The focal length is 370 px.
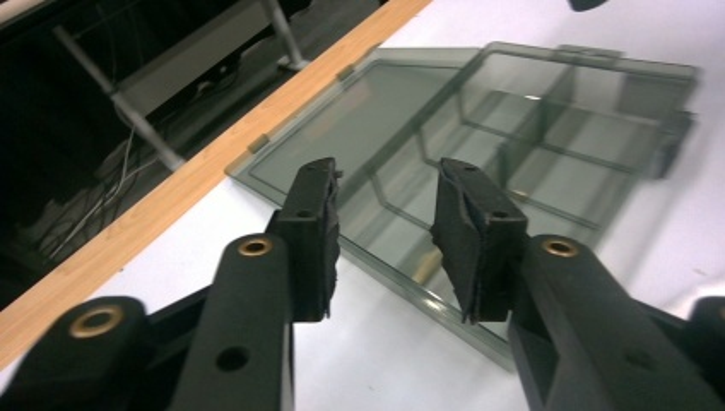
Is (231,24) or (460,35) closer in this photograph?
(460,35)

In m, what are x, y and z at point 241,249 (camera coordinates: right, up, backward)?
(-0.024, -0.009, -0.075)

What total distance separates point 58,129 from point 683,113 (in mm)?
2038

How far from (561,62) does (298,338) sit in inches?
9.78

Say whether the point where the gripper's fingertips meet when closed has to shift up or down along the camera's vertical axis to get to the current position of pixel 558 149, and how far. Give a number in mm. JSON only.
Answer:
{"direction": "up", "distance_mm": 40}

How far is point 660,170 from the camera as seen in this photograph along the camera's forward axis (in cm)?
20.6

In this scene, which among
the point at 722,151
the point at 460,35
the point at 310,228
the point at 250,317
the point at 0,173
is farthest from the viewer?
the point at 0,173

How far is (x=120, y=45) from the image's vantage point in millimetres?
1480

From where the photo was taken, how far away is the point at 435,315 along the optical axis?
19.7 centimetres

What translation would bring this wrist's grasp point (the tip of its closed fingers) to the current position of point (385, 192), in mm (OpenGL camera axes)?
(6, 11, -146)

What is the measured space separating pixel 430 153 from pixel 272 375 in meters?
0.245

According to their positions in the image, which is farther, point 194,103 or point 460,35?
point 194,103

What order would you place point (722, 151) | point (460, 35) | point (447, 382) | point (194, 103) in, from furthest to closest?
point (194, 103), point (460, 35), point (722, 151), point (447, 382)

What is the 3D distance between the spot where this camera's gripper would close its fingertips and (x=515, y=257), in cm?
3.9

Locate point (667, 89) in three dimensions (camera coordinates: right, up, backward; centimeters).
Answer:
(18.4, 7.0, -22.2)

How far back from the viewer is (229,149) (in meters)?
0.398

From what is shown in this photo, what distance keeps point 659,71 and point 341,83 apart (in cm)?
25.6

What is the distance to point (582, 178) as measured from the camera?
0.754ft

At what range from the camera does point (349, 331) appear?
0.210 metres

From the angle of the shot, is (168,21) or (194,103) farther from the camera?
(194,103)

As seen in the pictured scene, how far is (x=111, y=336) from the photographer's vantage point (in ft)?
0.181

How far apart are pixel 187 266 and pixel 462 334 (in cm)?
20.5

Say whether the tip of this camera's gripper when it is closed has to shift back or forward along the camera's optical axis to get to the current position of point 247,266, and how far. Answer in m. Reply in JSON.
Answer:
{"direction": "back", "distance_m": 0.042}

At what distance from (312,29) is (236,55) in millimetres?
450

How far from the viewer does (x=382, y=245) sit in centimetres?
24.0

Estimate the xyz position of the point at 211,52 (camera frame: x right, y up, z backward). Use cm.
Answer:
(-64.9, 65.7, -158.4)

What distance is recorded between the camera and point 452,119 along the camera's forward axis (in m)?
0.282
